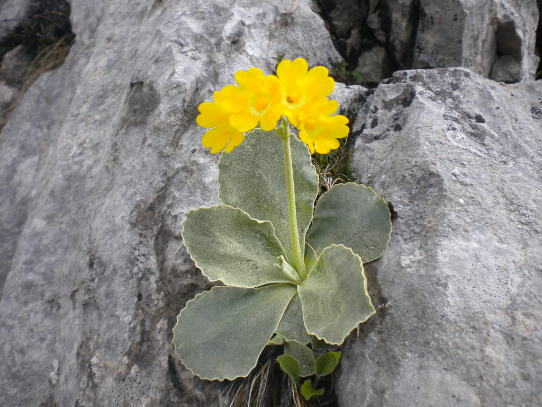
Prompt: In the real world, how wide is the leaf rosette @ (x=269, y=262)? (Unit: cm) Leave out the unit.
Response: 10.2

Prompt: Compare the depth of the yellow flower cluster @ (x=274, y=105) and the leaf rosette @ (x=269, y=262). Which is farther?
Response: leaf rosette

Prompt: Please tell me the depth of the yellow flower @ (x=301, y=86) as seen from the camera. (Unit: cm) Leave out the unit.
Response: 23.3

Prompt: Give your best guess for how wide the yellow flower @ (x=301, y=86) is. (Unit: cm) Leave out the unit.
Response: 2.3

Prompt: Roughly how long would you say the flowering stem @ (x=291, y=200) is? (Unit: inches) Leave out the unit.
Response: 3.0

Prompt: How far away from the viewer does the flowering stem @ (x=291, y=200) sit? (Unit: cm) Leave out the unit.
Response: 26.1

